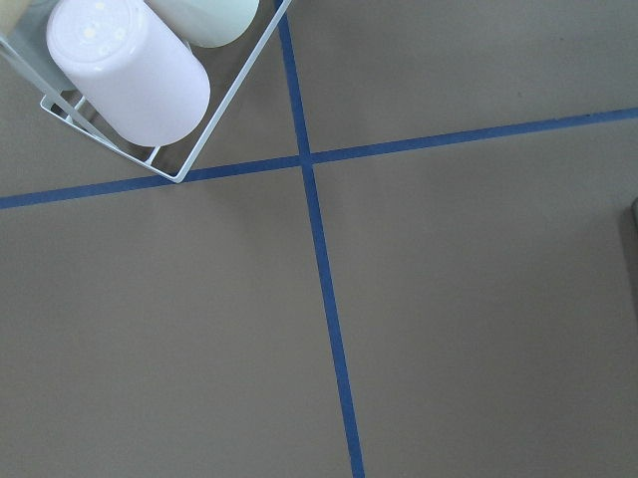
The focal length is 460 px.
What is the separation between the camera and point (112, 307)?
1.253 ft

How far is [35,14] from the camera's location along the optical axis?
255 mm

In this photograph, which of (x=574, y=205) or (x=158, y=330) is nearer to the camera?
(x=158, y=330)

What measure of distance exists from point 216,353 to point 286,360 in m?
0.06

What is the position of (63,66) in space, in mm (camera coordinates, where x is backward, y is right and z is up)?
(-243, -135, 93)

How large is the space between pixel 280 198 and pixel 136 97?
15.7 cm

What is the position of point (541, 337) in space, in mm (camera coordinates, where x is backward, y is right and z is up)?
(-397, 191, -82)

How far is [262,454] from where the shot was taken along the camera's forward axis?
1.223 feet

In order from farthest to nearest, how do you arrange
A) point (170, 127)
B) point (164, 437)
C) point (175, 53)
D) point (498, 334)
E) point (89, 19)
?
point (498, 334) > point (164, 437) > point (170, 127) > point (175, 53) > point (89, 19)

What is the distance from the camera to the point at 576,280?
406 millimetres

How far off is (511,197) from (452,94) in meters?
0.11

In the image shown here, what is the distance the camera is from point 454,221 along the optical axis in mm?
407

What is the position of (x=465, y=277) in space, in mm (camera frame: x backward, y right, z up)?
(-401, 126, -31)

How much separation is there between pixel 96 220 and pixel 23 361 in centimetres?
12.7

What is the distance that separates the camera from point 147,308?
38.3 centimetres

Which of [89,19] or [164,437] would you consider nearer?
[89,19]

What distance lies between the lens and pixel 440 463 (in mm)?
379

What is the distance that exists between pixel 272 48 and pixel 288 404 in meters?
0.31

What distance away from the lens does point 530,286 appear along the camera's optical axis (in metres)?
0.40

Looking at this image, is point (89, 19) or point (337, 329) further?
point (337, 329)

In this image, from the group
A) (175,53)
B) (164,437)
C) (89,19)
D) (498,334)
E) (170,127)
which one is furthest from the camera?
(498,334)

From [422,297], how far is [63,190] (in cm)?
31.8

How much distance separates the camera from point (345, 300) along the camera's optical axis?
0.39 m
